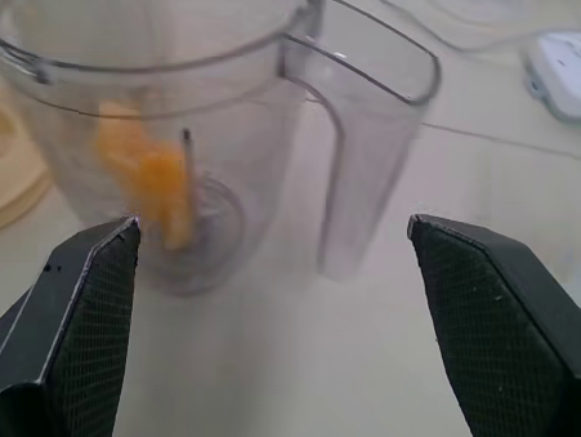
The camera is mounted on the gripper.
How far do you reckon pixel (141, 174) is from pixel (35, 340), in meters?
Estimated: 0.140 m.
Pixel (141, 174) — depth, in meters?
Around 0.192 m.
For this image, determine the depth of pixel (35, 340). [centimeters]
That's 5.8 cm.
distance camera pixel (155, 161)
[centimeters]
About 18.4 cm.
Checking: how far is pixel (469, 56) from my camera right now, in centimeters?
Roughly 44.8 cm from the viewpoint.
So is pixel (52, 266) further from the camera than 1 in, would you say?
yes
